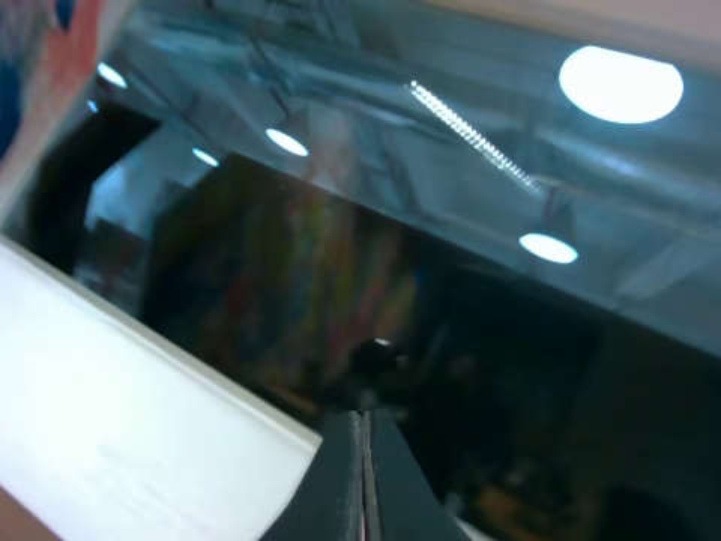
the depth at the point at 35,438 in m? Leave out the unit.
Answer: 0.99
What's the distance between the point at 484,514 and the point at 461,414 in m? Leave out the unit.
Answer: 0.55
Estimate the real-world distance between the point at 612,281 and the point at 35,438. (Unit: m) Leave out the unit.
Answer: 2.90
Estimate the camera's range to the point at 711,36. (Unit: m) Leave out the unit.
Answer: 1.09
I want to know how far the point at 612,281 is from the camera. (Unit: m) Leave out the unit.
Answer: 2.89
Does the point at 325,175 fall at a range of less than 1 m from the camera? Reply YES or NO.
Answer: NO
